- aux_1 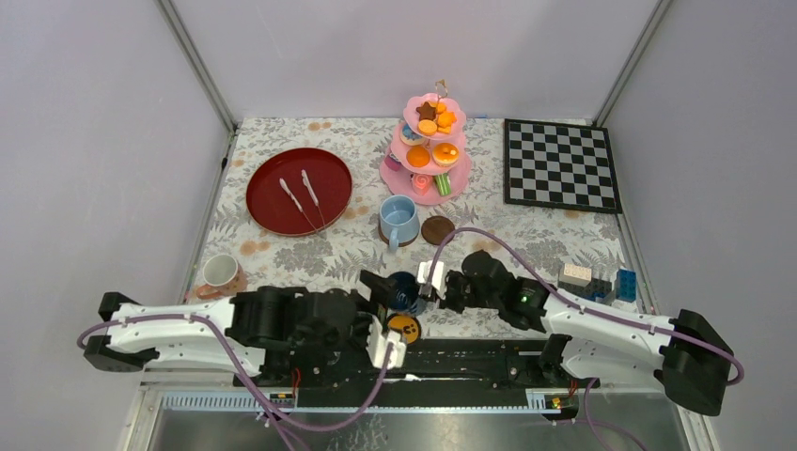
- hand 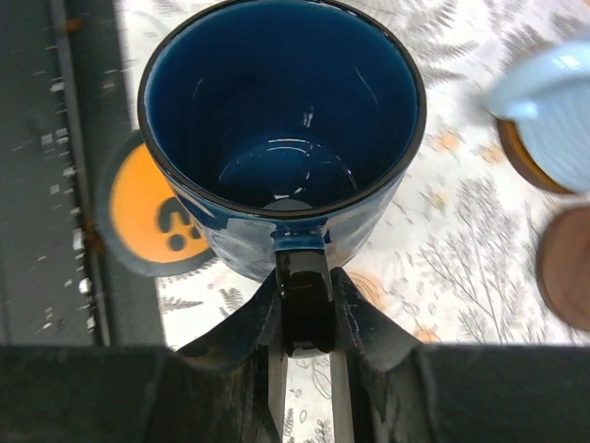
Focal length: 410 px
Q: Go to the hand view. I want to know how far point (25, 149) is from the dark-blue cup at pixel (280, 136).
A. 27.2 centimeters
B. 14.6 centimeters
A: B
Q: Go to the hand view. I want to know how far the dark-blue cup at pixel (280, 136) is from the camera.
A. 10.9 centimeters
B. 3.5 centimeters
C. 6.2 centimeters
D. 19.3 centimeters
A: D
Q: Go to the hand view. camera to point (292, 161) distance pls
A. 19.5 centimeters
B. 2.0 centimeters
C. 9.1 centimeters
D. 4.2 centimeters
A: A
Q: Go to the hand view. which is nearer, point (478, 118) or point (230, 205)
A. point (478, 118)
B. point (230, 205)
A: B
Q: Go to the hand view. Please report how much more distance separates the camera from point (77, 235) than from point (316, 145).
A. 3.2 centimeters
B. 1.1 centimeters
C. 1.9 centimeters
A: A
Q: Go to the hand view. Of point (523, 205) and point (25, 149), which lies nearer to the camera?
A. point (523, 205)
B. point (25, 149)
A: B
